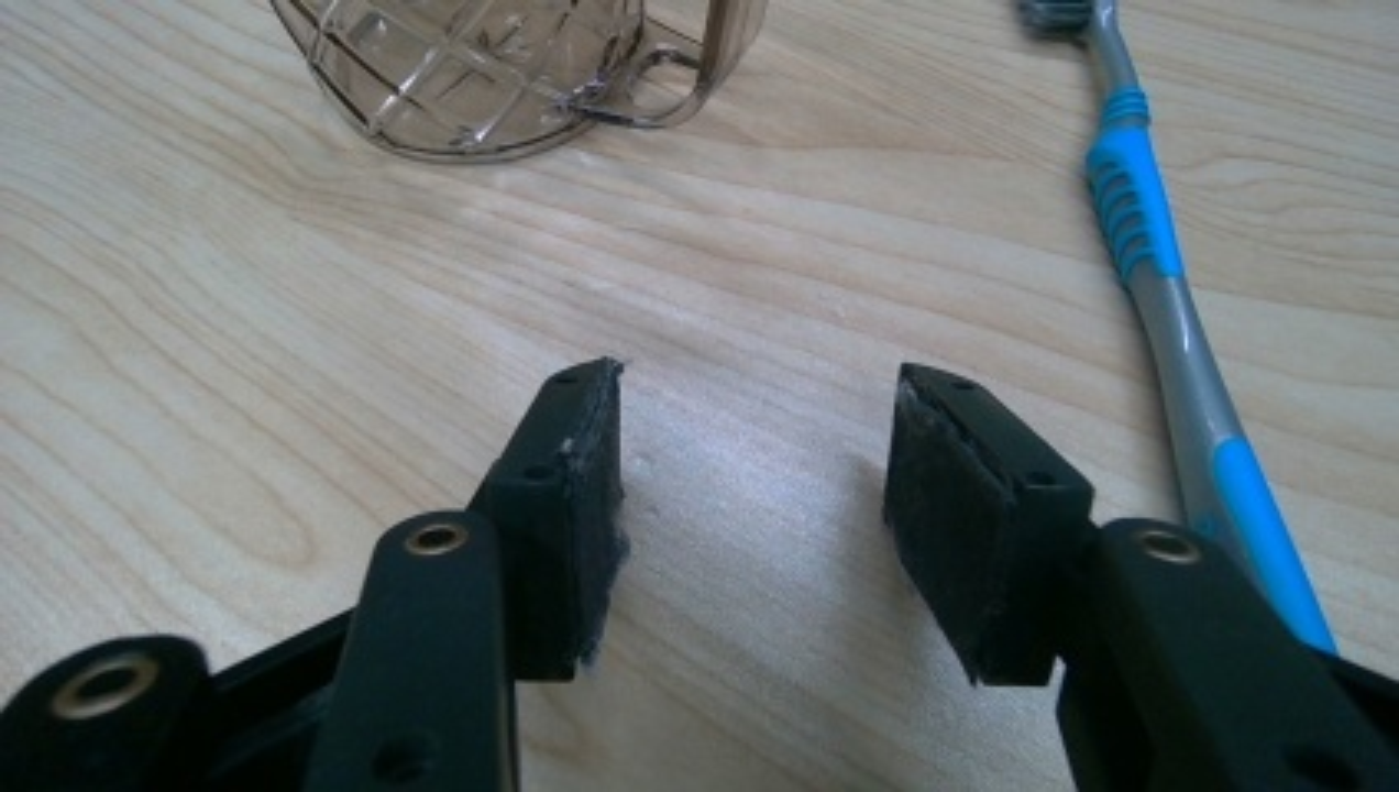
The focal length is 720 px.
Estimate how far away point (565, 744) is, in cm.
9.3
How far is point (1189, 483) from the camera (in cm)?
10.6
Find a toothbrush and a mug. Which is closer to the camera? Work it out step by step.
Toothbrush: at (1232, 509), depth ≈ 9.7 cm
Mug: at (470, 80), depth ≈ 12.9 cm
Compare the depths: 9.7 < 12.9
Closer to the camera: toothbrush
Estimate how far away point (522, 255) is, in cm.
13.3
